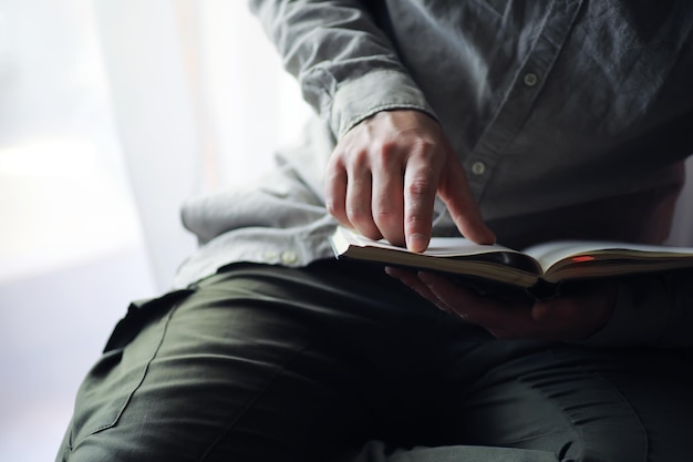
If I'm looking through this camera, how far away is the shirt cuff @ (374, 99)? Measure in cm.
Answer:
95.0 cm.
